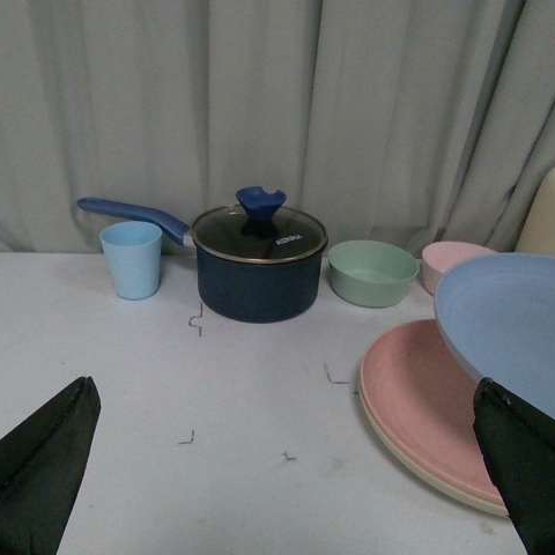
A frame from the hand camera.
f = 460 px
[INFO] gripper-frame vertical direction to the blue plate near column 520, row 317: Down.
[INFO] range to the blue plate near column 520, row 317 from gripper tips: 0.397 meters.
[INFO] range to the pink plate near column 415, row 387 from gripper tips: 0.404 meters.
